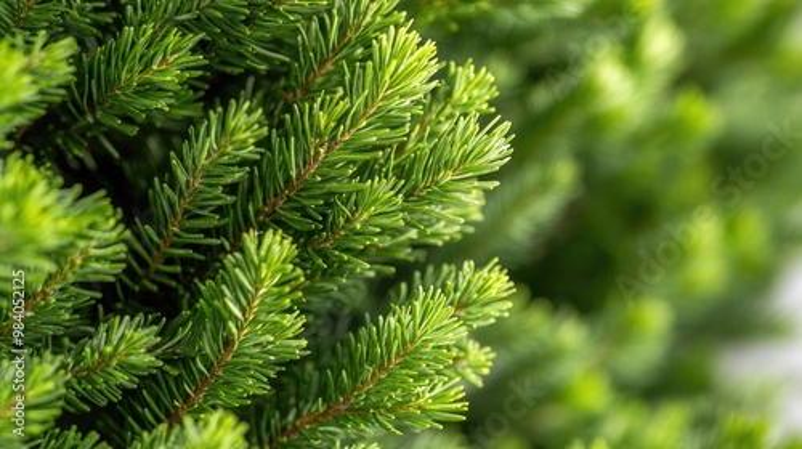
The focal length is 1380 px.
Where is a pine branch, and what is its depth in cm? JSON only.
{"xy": [336, 137], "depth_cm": 44.4}
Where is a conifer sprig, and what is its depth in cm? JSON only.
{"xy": [194, 194], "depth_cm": 44.7}
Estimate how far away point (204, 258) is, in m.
0.459
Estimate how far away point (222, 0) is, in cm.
44.7
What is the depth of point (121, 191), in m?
0.498
